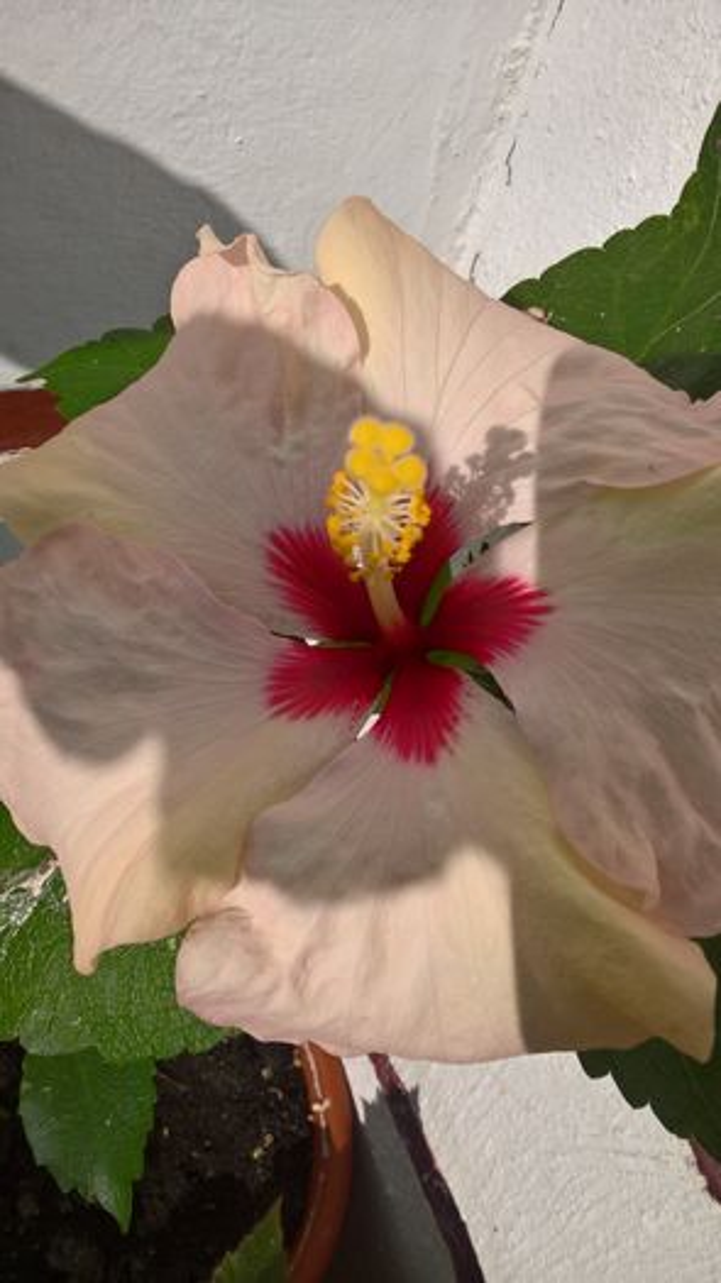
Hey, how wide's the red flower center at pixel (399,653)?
5.2 centimeters
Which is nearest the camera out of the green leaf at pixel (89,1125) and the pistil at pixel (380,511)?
The pistil
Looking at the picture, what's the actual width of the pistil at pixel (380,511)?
1.9 centimeters
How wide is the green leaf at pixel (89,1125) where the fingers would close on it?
3.3 centimeters
